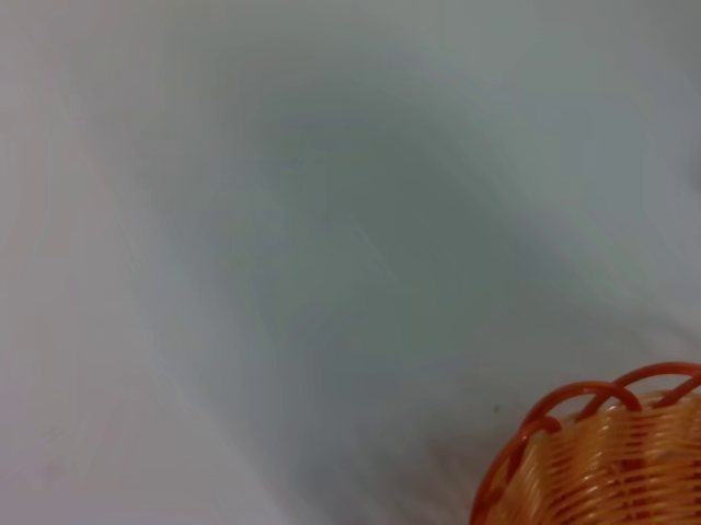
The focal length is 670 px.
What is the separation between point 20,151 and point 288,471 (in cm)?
14.7

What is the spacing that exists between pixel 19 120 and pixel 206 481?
5.76 inches

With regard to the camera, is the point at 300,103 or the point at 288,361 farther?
the point at 300,103

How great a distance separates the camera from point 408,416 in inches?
8.73

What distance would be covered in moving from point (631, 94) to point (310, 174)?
0.504 ft

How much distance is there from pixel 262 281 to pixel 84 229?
6.3 centimetres

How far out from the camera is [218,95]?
10.35 inches

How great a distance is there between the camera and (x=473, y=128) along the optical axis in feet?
0.91

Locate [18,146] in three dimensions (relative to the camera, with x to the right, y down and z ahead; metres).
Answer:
(-0.116, -0.043, 0.240)

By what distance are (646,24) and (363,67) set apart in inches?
5.74

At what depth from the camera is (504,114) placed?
28.3 cm

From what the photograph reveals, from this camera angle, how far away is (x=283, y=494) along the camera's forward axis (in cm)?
20.5

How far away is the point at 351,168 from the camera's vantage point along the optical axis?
0.26m

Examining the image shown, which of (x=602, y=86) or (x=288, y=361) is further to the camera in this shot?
(x=602, y=86)

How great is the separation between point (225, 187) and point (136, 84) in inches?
2.20

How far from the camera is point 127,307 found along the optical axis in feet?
0.73

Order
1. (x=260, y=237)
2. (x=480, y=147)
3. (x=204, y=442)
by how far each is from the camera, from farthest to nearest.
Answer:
(x=480, y=147) > (x=260, y=237) > (x=204, y=442)

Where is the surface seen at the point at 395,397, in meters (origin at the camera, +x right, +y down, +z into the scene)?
(0.018, 0.044, 0.224)

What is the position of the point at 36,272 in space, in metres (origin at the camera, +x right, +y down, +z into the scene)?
(-0.101, 0.002, 0.222)

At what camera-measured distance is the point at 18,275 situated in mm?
221

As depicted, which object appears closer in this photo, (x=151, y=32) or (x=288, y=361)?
(x=288, y=361)

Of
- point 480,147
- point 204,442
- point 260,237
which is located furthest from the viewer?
point 480,147

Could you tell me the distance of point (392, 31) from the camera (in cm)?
29.2
